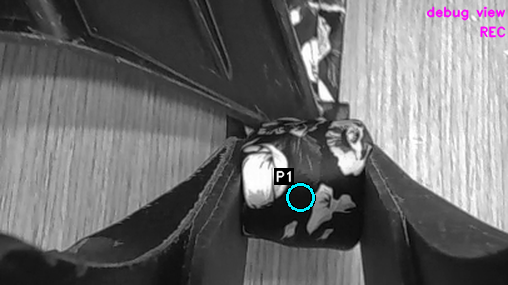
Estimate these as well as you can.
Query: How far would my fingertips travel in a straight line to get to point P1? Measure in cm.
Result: Around 2.4 centimeters, I'd say.
